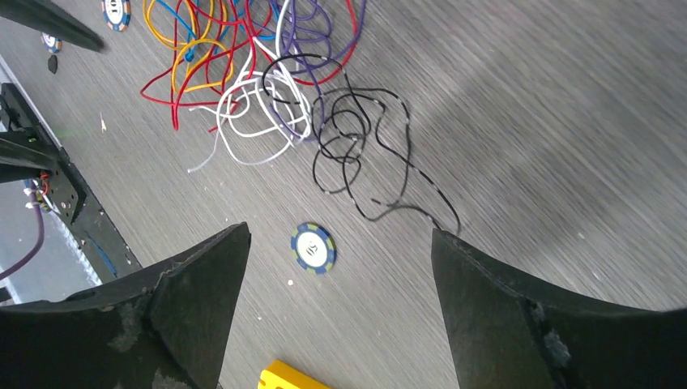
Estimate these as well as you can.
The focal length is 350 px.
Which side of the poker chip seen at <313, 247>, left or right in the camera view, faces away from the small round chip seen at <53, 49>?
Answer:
right
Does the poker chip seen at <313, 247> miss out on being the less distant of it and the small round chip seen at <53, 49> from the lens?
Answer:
no
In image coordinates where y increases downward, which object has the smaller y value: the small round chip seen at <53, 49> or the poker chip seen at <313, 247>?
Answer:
the small round chip
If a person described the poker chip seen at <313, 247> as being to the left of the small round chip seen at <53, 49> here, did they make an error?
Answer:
yes
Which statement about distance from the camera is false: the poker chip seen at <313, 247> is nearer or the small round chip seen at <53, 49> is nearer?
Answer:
the small round chip is nearer
